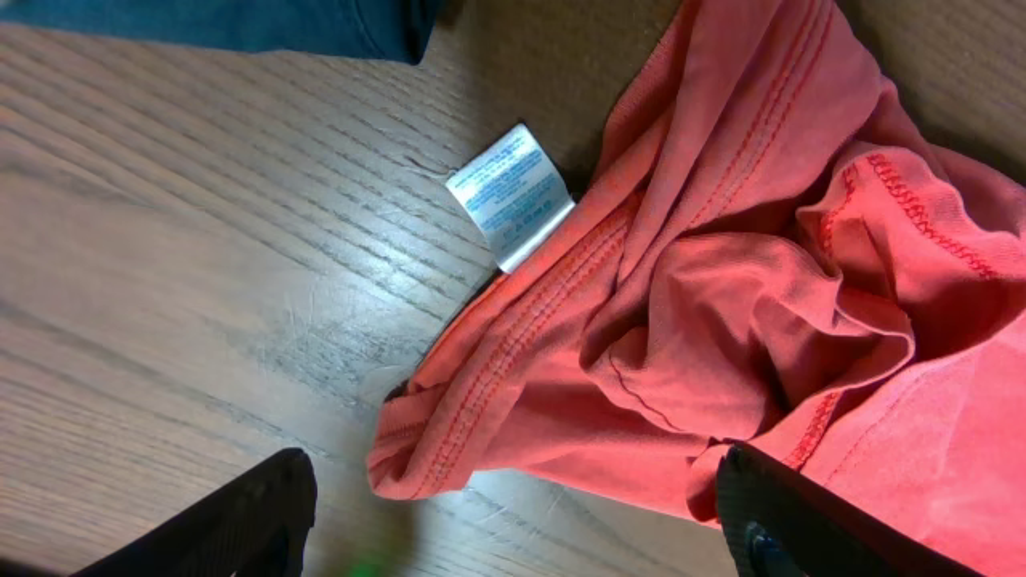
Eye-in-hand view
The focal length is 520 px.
Q: Is the pale garment label seen at (507, 186) narrow enough for the fingers, given they open to 5 cm? Write 1 for yes and 0 for no.
A: 1
Q: Relative to the dark blue garment seen at (361, 29), how far left/right, up/down and forward/back is the pale garment label seen at (507, 186), using the camera's directions? Use cm. Positive means right and down and forward.
A: 3.4, 2.8, 4.8
